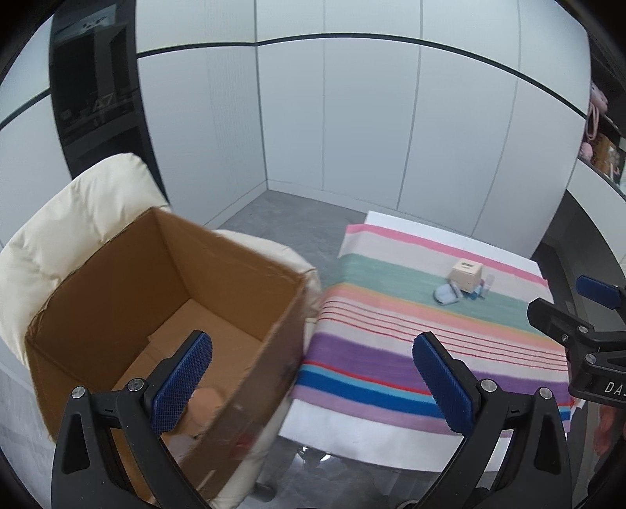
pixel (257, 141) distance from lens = 1.336 m
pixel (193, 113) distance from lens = 0.853 m
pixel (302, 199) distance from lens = 1.521 m
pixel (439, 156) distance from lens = 0.967 m
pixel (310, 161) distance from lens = 1.340 m
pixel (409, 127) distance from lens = 0.945 m
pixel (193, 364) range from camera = 0.086 m
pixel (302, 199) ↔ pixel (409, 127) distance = 0.816 m
